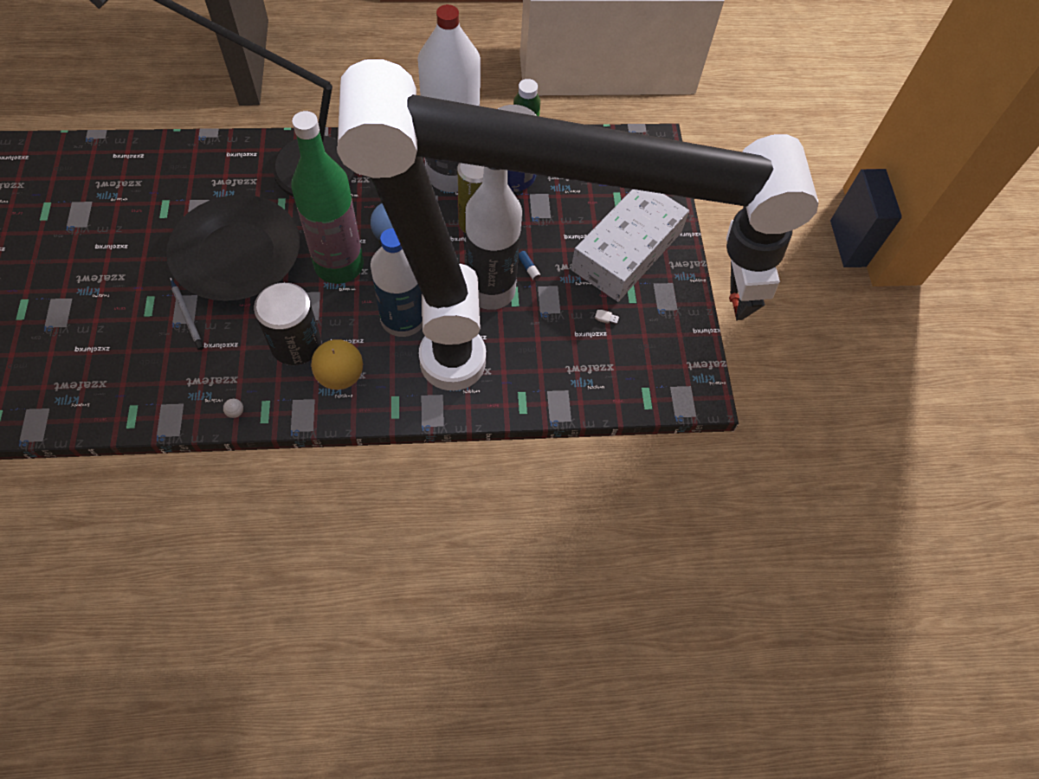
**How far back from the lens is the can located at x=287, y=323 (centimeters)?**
113

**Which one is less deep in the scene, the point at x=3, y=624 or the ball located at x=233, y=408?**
ball located at x=233, y=408

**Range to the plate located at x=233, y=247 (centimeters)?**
131

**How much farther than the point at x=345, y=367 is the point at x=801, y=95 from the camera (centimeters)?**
156

